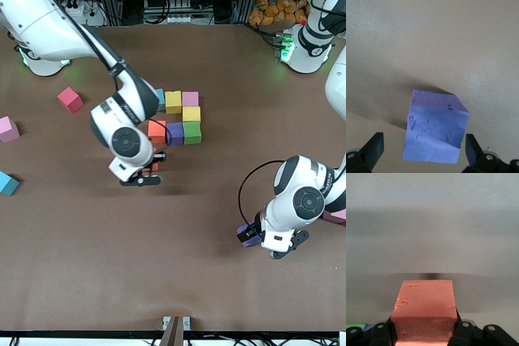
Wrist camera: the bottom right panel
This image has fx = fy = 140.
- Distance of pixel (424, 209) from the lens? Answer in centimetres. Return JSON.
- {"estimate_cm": 17.0}
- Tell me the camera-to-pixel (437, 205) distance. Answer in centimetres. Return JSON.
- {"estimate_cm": 16.8}
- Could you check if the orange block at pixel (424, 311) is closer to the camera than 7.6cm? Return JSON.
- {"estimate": false}
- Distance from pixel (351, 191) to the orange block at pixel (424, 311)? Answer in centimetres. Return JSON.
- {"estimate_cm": 16.2}
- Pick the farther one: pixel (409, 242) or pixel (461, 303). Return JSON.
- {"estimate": "pixel (461, 303)"}
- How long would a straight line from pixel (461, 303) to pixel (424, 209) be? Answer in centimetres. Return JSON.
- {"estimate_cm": 14.9}
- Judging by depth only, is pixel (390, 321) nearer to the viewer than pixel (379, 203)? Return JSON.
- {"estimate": true}
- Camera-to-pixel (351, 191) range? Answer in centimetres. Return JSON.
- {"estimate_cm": 16.8}
